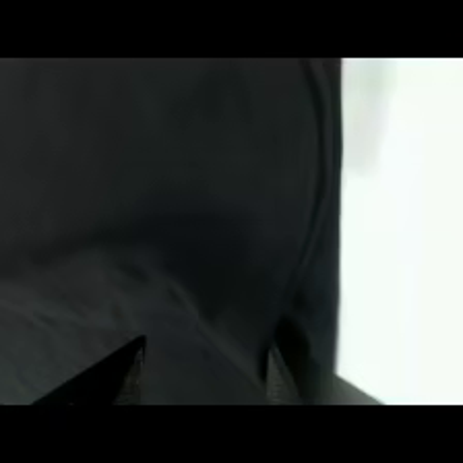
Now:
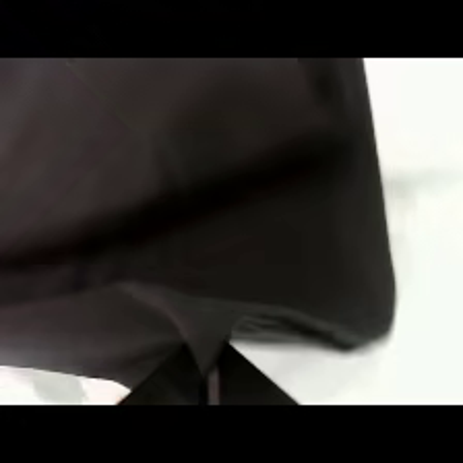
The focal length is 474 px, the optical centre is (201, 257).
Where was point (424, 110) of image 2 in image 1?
[365, 336]
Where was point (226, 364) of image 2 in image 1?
on the gripper
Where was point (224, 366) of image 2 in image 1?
on the gripper
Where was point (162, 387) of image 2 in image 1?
on the gripper
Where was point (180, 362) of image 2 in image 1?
on the gripper
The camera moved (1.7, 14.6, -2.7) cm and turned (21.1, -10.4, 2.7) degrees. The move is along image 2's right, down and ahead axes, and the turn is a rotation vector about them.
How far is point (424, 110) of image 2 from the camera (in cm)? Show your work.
Same point in image 1: (365, 336)
Lens distortion: small
With the camera's turn undone = (365, 336) rotated by (-21.1, 10.4, -2.7) degrees = (514, 543)
Shift in y = 543 - 110 = 433 px
Pixels from centre = 543 - 257 = 286 px
Depth = (focal length × move down - pixels from centre × move ahead) / shift = (474 × 14.6 - 286 × (-2.7)) / 433 = (6920.4 - (-772.2)) / 433 = 7692.6 / 433 = 17.8 cm
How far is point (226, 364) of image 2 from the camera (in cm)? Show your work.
Same point in image 1: it moves with the camera, so can't triangulate
Estimated depth ≈ 16.0 cm
